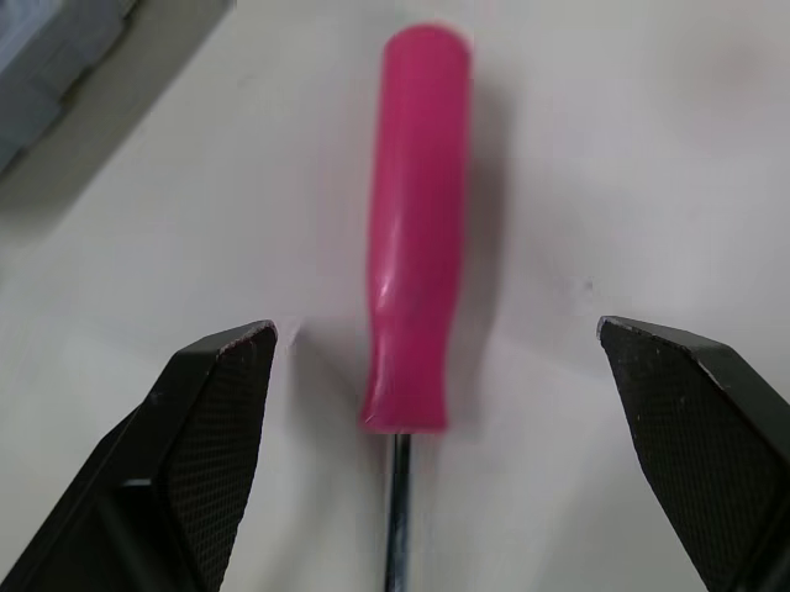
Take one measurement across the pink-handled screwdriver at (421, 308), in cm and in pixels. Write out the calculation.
Actual size: about 1.7 cm
Opposite edges: (370, 306), (453, 310)
Size in pixels = sqrt((453 - 370)^2 + (310 - 306)^2) = 83 px
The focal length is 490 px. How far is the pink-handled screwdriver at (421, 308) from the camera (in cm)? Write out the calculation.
Depth = focal length * actual size / size in pixels = 490 * 1.7 / 83 = 10.0 cm
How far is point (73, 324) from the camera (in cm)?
10.4
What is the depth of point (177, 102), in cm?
11.5
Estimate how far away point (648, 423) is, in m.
0.082
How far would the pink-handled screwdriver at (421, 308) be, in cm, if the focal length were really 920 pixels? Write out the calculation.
Depth = focal length * actual size / size in pixels = 920 * 1.7 / 83 = 18.8 cm
